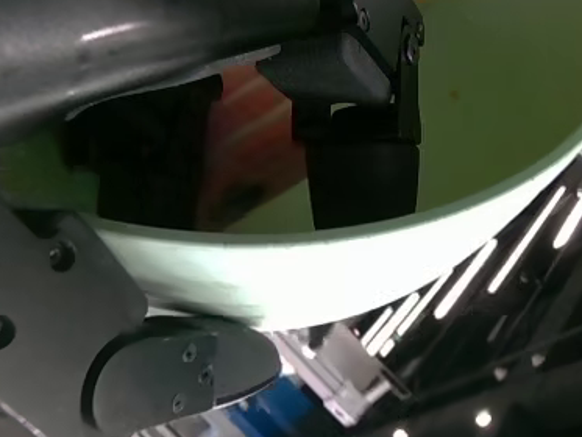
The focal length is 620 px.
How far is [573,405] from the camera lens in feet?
14.69

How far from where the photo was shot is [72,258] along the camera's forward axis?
0.09m

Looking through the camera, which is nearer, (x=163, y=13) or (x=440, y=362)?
(x=163, y=13)

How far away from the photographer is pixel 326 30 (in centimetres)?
11.3

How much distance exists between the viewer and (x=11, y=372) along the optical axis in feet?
0.28

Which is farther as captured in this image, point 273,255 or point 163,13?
point 273,255

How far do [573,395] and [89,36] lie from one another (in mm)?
5031

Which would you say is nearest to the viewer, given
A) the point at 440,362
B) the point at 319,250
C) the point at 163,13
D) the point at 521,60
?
the point at 163,13

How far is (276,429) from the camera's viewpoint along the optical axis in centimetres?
666.8

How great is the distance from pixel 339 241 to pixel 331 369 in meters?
2.60

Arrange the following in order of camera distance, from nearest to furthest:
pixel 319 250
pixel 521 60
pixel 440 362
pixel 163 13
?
pixel 163 13 < pixel 319 250 < pixel 521 60 < pixel 440 362

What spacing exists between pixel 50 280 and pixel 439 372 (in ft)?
22.01

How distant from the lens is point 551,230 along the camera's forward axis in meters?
5.93

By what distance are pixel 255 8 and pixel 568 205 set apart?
6387 millimetres

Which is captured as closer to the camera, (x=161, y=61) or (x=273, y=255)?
(x=161, y=61)

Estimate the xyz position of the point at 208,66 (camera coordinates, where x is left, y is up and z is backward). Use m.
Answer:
(0.011, 0.019, -0.078)

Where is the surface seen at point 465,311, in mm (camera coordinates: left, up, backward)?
(-1813, -962, -6263)

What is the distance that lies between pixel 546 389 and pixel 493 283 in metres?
1.55

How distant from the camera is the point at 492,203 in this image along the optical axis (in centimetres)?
12.3

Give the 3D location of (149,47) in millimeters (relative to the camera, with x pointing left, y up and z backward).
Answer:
(16, 19, -68)

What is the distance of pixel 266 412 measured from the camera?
21.959 ft

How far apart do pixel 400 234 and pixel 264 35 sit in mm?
50

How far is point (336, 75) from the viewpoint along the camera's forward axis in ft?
0.39
